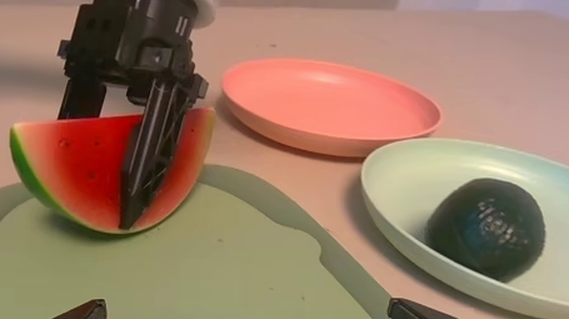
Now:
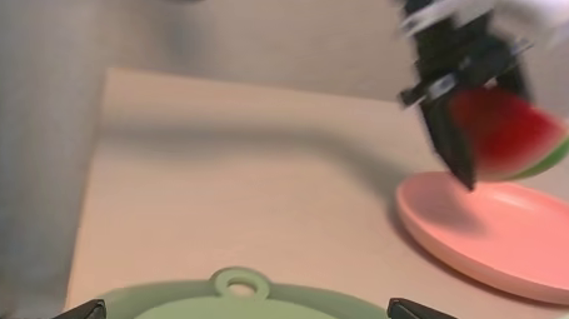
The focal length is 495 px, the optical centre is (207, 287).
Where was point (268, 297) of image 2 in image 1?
hidden
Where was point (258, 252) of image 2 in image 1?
hidden
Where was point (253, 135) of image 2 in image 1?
hidden
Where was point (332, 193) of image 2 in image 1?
hidden
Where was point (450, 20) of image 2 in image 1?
out of view
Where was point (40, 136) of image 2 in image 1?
out of view
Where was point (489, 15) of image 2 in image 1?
out of view
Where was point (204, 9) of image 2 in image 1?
out of view
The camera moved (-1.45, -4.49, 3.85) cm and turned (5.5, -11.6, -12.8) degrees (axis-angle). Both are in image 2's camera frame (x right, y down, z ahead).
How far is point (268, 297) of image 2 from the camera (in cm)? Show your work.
In image 1: hidden, so can't triangulate
Estimated depth ≈ 29.5 cm
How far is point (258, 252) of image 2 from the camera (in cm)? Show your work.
In image 1: hidden, so can't triangulate
Estimated depth ≈ 34.1 cm
